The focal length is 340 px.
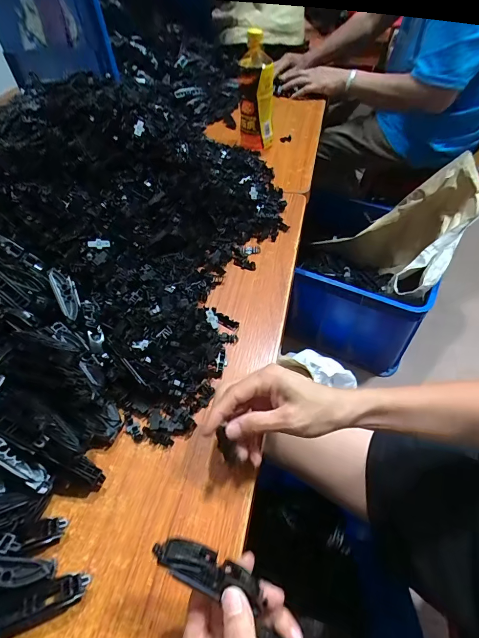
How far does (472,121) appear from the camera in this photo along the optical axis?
818 mm

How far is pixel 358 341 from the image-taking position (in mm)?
1002

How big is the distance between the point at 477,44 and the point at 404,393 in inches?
27.82

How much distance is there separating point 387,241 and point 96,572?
3.657 feet

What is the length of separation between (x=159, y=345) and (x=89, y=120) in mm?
321

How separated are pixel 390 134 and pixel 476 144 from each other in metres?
0.211

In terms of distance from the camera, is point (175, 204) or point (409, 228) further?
point (409, 228)

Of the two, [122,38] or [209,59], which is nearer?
[122,38]

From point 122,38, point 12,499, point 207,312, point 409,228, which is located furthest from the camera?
point 409,228

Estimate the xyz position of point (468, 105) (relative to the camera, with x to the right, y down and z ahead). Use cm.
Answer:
(51.4, -47.9, 76.7)

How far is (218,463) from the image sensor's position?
12.86 inches

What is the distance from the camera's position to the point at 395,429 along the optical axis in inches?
12.54

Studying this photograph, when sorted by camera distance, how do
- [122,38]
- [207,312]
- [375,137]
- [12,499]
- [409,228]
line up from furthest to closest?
1. [409,228]
2. [375,137]
3. [122,38]
4. [207,312]
5. [12,499]

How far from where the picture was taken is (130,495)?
0.314 m

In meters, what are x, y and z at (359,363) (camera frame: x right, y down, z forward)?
(0.369, 0.138, 1.050)

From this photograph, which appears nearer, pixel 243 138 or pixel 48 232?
pixel 48 232

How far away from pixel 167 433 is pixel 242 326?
15.6 cm

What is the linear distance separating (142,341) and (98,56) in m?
0.728

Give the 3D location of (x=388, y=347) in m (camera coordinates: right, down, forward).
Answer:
(0.430, 0.081, 0.987)

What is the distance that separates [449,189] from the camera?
0.914 m

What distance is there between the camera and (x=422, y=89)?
2.316ft

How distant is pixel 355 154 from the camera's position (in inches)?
41.22

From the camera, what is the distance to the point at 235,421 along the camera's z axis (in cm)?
28.8
